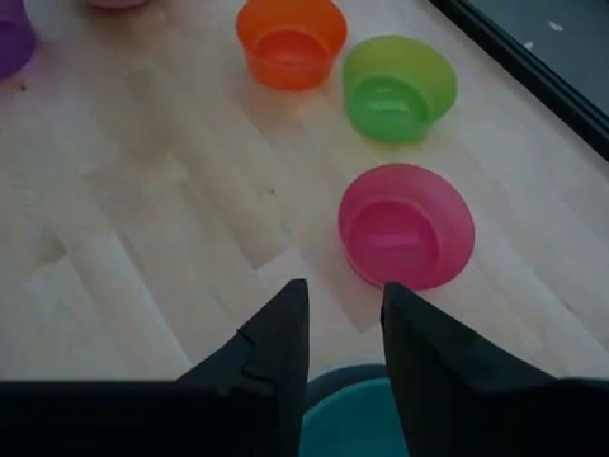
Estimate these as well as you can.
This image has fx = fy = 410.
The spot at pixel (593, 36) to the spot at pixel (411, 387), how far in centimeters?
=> 204.4 cm
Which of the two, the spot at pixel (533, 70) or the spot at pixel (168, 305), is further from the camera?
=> The spot at pixel (533, 70)
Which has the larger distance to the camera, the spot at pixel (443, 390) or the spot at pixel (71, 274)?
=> The spot at pixel (71, 274)
